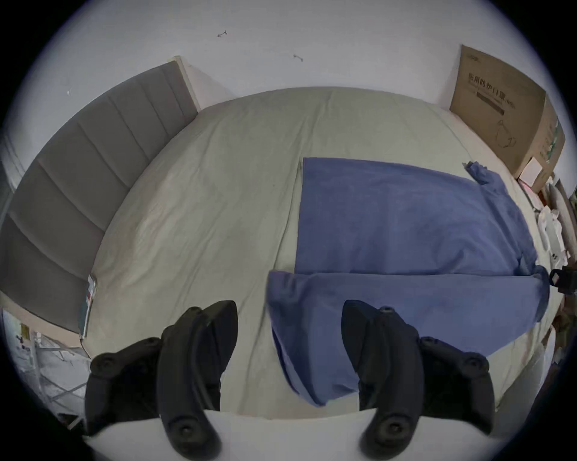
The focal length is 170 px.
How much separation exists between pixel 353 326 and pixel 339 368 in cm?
9.5

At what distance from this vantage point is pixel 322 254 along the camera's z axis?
0.678 ft

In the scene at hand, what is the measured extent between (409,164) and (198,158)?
49.7cm

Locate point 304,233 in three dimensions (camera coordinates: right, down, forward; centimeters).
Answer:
(2.1, 0.3, 22.5)

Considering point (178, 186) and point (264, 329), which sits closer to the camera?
point (264, 329)

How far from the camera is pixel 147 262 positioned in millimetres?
236

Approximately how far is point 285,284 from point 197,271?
130 millimetres

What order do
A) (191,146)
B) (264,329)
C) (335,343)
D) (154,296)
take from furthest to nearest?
(191,146)
(154,296)
(264,329)
(335,343)

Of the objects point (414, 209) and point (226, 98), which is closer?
point (414, 209)

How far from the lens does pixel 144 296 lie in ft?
0.670

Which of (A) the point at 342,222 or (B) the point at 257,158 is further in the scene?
(B) the point at 257,158

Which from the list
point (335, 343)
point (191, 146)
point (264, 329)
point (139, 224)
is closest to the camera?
point (335, 343)

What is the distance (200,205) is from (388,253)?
1.019 ft

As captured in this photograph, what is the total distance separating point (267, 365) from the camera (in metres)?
0.149

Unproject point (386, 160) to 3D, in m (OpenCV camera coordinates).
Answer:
(0.192, -0.141, 0.284)

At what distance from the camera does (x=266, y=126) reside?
0.414 metres

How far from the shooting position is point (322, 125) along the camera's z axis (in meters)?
0.381

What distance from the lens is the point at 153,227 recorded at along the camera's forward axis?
10.90 inches

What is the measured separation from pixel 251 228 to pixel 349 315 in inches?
7.11

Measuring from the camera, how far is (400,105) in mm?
464

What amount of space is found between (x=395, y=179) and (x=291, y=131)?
0.885 ft

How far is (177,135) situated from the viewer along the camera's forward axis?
21.90 inches

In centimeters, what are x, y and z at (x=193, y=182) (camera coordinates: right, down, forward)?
(-20.8, -10.8, 32.7)
